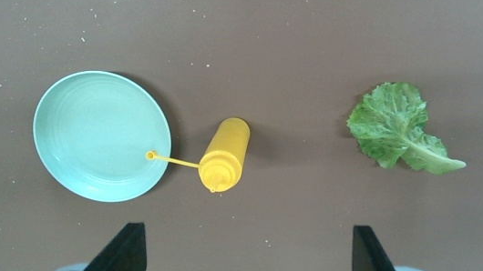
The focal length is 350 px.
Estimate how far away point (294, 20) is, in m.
0.48
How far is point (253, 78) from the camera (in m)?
0.50
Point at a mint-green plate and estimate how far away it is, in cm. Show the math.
Pixel: (97, 124)
Edge pixels: (51, 86), (152, 186)
Size in the image = sqrt((152 - 51)^2 + (186 - 86)^2) = 142 px
Physical size: about 19.9 cm
Depth = focal length * physical size / size in the image = 350 * 19.9 / 142 = 49.0 cm
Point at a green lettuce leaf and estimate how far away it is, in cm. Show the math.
Pixel: (389, 117)
Edge pixels: (372, 92), (421, 169)
Size in the image = sqrt((421 - 372)^2 + (169 - 92)^2) = 91 px
Physical size: about 13.7 cm
Depth = focal length * physical size / size in the image = 350 * 13.7 / 91 = 52.7 cm
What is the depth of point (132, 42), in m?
0.49
